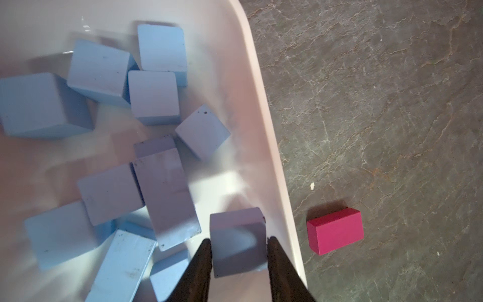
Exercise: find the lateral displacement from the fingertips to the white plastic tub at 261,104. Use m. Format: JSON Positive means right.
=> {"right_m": 0.013}
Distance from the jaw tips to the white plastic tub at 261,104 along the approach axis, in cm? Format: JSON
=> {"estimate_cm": 4.1}
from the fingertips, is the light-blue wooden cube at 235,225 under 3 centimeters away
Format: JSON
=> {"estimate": true}
